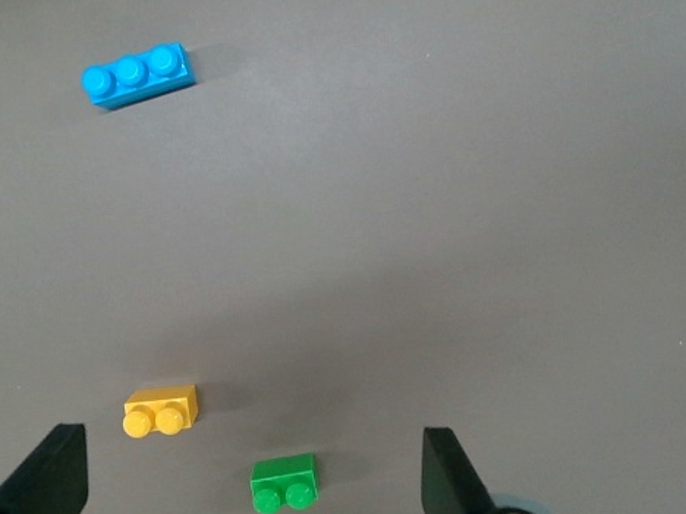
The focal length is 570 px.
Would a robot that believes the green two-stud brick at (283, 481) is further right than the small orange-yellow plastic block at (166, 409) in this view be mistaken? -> no
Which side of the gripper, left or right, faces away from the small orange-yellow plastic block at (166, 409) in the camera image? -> right
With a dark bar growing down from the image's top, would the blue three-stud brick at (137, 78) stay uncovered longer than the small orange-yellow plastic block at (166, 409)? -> no
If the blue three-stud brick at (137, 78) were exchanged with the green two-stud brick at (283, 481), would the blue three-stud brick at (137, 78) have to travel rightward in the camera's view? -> yes
